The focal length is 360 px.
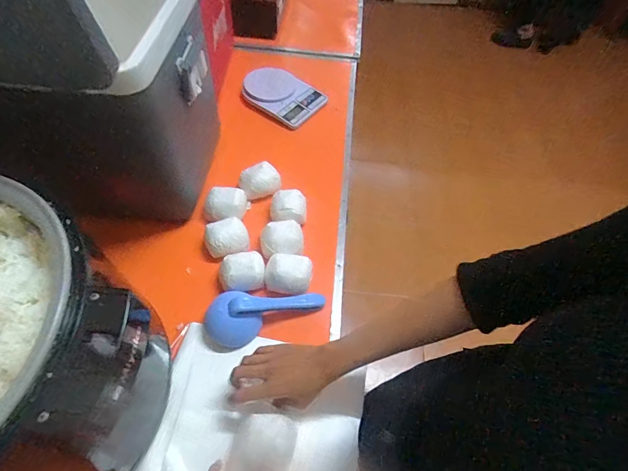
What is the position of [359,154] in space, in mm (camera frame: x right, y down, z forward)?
(279, -493, 2216)

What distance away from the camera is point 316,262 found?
1.320 metres

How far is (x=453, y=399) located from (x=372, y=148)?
1.819 metres

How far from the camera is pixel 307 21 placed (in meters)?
1.384

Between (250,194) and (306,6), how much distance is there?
96.0 cm

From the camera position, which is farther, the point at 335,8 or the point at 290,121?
the point at 335,8

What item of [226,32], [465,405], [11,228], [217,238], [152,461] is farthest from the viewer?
[226,32]

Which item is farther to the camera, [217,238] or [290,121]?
[290,121]

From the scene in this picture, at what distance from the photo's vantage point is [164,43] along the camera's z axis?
0.533 meters

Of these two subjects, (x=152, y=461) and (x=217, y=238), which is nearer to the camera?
(x=152, y=461)

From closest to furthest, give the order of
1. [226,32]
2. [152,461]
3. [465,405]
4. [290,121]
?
1. [465,405]
2. [152,461]
3. [290,121]
4. [226,32]

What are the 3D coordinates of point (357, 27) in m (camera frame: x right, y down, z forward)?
(0.149, -0.706, 1.232)

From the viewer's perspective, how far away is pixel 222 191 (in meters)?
0.741

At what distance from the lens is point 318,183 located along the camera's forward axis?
48.84 inches

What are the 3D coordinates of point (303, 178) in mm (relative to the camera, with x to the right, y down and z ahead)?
(-37, -194, 1240)

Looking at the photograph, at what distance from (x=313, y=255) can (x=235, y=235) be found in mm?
630

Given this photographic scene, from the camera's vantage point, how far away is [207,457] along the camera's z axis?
53.2 centimetres

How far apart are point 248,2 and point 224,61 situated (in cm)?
18.5

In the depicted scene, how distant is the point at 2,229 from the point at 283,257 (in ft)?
1.306

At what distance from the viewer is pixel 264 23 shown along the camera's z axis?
1.141 m

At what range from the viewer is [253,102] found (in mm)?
965

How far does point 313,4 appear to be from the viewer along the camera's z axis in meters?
1.365

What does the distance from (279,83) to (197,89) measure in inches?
15.17
